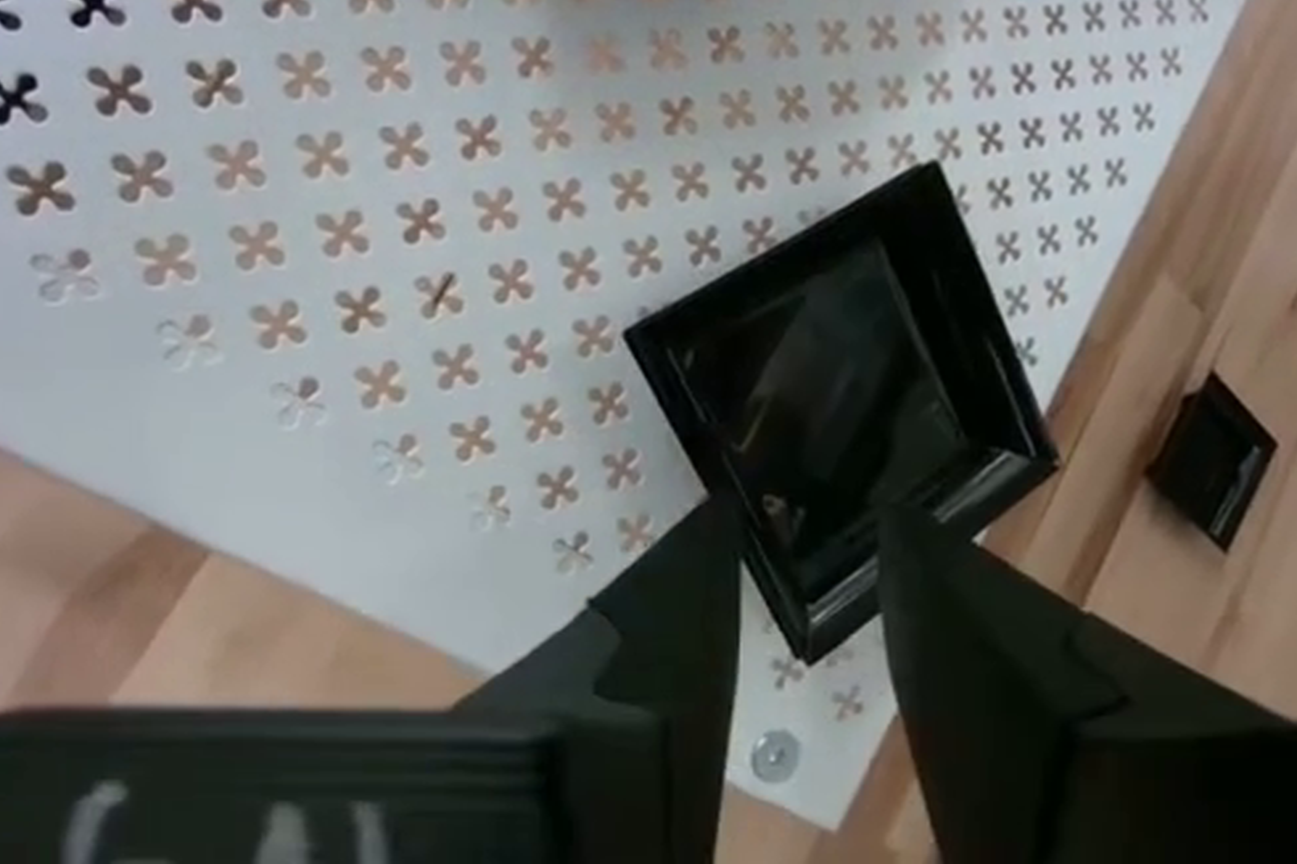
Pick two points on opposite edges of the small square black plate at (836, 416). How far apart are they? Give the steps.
Actual size ~ 6.1 cm
Edges: (711, 496), (1009, 338)
Size in the image = sqrt((1009 - 711)**2 + (496 - 338)**2) = 337 px
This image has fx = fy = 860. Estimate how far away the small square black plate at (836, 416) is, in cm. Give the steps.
Distance = focal length * actual size / size in the image = 860 * 6.1 / 337 = 15.6 cm
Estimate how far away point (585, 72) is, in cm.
13.8
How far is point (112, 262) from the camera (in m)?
0.111
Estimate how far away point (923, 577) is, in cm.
8.8
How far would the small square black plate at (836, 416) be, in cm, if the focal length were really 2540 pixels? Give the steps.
Distance = focal length * actual size / size in the image = 2540 * 6.1 / 337 = 46.0 cm
